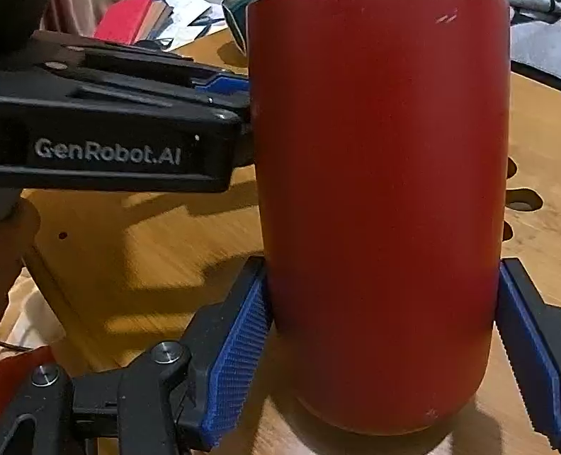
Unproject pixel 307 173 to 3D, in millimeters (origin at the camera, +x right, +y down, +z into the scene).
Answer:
(5, -11, 85)

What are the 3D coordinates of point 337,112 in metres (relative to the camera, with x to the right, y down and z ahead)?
(0.010, -0.021, 0.077)

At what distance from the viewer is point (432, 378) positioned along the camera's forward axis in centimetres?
9.8

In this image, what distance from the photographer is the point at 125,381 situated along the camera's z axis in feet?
0.247

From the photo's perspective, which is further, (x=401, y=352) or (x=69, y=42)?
(x=69, y=42)

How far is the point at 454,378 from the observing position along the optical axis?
0.329 feet

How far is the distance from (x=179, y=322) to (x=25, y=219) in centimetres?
6.7

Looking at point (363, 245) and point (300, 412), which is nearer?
point (363, 245)

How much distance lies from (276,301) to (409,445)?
0.065m

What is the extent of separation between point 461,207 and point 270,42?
5.1cm

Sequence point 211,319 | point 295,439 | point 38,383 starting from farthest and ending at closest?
1. point 295,439
2. point 211,319
3. point 38,383

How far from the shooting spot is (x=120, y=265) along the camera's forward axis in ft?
0.586

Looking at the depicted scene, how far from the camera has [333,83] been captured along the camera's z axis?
0.075 m

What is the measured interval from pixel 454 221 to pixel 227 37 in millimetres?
306

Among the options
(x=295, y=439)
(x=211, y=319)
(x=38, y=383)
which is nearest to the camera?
(x=38, y=383)

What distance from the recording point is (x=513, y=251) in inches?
6.72

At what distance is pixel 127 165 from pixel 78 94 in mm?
20

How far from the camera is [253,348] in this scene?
4.12 inches

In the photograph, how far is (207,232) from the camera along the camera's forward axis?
0.621 ft

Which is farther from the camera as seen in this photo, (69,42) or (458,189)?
(69,42)

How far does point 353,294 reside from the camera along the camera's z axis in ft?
0.296

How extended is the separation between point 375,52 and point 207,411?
0.070 meters

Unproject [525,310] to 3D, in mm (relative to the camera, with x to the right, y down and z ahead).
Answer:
(52, 20, 85)
